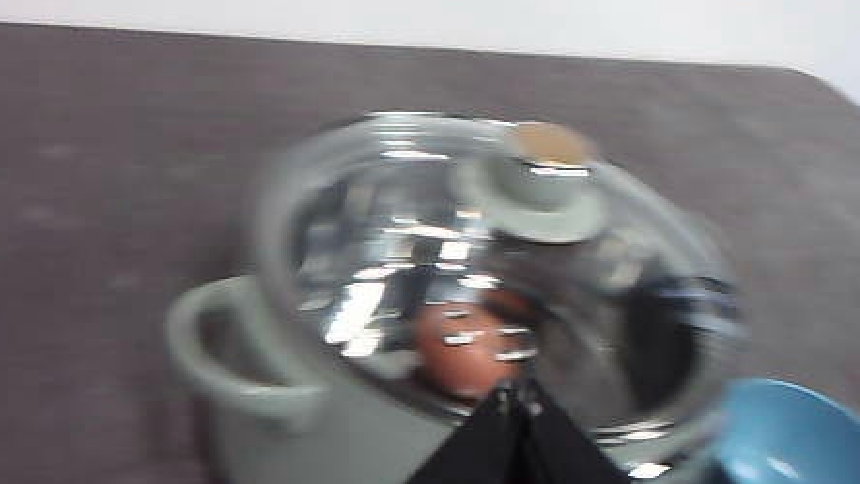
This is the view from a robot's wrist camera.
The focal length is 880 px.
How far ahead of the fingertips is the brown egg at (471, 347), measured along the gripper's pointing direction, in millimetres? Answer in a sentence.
Ignoring sideways offset, the brown egg at (471, 347) is ahead of the fingertips along the gripper's axis by 276 millimetres.
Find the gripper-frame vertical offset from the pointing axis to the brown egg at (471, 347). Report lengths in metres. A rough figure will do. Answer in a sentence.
The gripper's vertical error to the brown egg at (471, 347), expressed in its own frame, is 0.14 metres down.
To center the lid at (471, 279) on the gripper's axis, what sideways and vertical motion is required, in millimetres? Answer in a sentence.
The alignment correction needed for the lid at (471, 279) in the end effector's frame is 27 millimetres left and 134 millimetres down.
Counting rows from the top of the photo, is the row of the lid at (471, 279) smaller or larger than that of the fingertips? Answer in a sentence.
The row number is smaller for the lid at (471, 279).
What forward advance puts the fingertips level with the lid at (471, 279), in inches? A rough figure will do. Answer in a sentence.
Moving straight along its axis, the tool tip reaches the level of the lid at (471, 279) after 14 inches.
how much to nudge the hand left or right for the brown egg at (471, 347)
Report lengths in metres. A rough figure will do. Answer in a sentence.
Taken left-right from the claw, the brown egg at (471, 347) is located 0.02 metres left.
